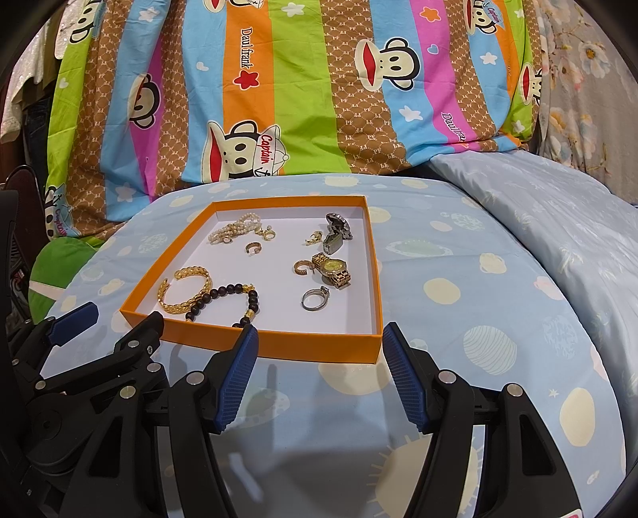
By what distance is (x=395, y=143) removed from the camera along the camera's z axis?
48.1 centimetres

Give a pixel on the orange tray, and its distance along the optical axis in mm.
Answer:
(279, 343), 144 mm

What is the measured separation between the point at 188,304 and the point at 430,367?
0.19 meters

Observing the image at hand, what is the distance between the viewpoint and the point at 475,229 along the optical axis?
282 millimetres

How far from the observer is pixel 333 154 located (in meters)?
0.54

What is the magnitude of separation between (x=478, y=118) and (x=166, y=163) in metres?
0.91

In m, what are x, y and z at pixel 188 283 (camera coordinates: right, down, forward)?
(-0.133, 0.015, 0.225)

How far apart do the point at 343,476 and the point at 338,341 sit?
8.0 cm

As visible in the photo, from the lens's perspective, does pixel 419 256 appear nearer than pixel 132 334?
No

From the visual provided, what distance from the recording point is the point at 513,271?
0.697 ft

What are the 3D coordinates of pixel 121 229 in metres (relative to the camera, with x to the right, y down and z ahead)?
(-0.381, -0.075, 0.355)

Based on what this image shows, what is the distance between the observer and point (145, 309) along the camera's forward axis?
0.607 feet

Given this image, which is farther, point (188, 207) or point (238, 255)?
point (188, 207)

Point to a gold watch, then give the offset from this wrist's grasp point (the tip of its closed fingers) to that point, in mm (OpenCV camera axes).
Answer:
(333, 271), offset (10, -34, 79)

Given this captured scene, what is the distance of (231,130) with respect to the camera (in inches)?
19.43

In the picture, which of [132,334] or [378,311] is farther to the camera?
[378,311]

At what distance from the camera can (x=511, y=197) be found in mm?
296

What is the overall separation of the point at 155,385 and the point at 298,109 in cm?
61.1

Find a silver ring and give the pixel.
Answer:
(315, 299)

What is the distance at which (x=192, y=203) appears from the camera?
0.40m

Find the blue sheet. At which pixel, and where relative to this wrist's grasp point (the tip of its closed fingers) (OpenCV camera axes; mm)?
(459, 319), offset (110, 4, 44)
